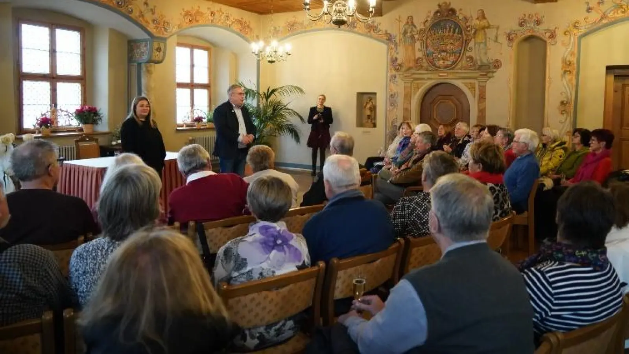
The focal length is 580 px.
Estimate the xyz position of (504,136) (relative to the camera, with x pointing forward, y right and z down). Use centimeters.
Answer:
(695, 229, -49)

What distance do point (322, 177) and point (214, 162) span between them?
7.58 metres

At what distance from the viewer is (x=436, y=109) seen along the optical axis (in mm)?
10602

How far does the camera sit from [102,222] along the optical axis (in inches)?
88.4

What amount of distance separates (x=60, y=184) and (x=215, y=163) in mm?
5756

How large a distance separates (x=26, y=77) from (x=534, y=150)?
7.54 m

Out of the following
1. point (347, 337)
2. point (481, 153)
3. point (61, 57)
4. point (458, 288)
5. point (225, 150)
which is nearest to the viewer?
point (458, 288)

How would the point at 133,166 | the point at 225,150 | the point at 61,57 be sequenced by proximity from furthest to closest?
the point at 61,57, the point at 225,150, the point at 133,166

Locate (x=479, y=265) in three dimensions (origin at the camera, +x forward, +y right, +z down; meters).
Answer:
(1.71, 0.49, 0.26)

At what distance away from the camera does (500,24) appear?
978 centimetres

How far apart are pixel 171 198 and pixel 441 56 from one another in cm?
774

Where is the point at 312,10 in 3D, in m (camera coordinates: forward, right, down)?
(11.37, -0.05, -3.28)

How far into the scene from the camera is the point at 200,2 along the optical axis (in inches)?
411

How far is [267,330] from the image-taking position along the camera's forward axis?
7.64 ft

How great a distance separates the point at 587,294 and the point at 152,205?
5.43 ft

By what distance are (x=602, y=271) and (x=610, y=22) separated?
8.22 m

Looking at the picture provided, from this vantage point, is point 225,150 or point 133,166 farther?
point 225,150

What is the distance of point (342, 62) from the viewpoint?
11.4 metres

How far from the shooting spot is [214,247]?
317 cm

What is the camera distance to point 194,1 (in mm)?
10328

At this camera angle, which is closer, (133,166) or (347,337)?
(347,337)

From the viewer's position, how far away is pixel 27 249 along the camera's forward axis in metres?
1.97

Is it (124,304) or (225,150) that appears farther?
(225,150)
